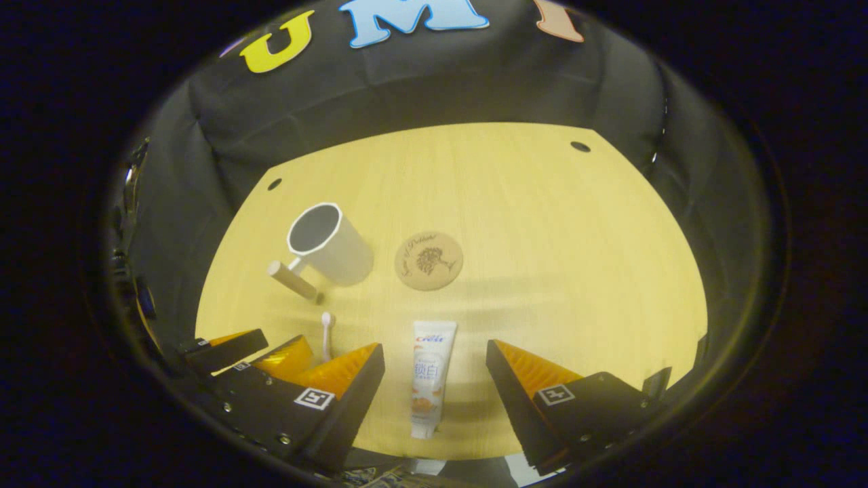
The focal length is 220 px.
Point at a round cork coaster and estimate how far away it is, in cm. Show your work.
Position in the image: (429, 258)
Edge pixels: (395, 260), (462, 260)
Apparent size = 462 − 395 = 67 px
True size ≈ 9.5 cm
Distance from the camera = focal length × true size ÷ apparent size = 220 × 9.5 ÷ 67 = 31.2 cm
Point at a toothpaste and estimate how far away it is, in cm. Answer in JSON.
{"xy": [435, 333], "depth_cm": 24.2}
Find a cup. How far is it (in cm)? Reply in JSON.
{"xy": [329, 248], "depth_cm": 22.1}
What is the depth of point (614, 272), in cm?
23.4
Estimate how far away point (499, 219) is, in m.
0.328
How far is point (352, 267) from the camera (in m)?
0.279
